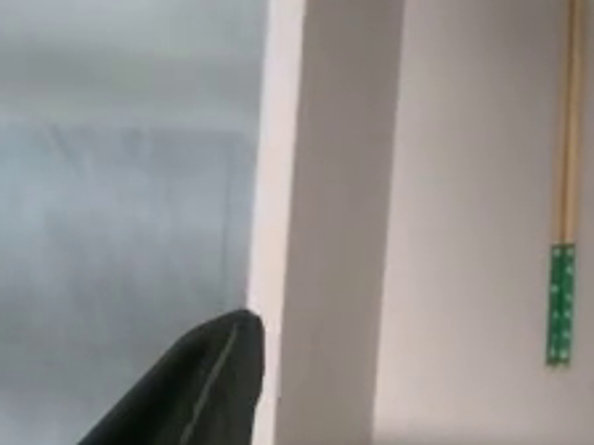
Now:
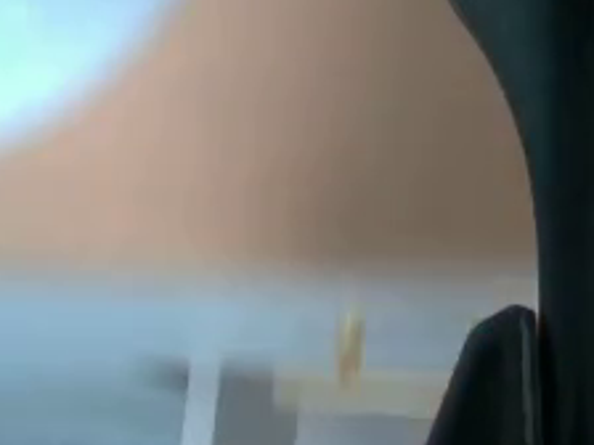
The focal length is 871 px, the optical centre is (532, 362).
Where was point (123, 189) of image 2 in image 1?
out of view
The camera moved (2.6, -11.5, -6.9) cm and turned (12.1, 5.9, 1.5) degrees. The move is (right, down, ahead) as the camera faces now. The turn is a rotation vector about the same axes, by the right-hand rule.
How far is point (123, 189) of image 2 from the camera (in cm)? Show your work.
Match in image 1: out of view, so can't triangulate
Depth by eye ≈ 20.3 cm
